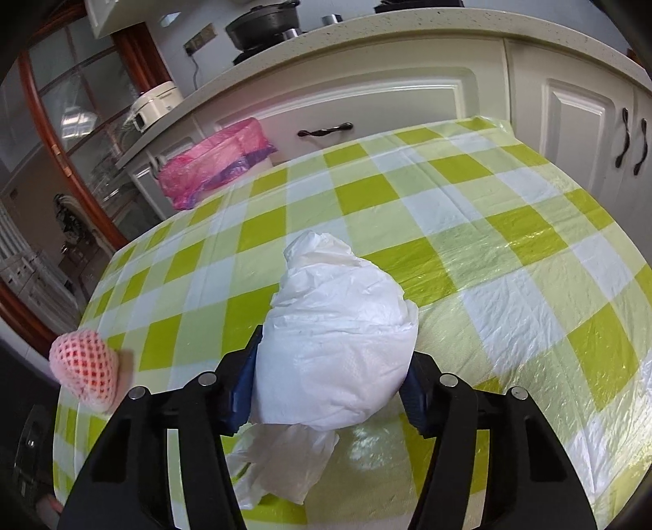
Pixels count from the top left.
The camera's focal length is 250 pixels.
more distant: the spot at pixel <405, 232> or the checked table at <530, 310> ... spot at pixel <405, 232>
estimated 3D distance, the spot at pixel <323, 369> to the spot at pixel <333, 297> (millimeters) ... 27
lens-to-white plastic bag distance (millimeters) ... 86
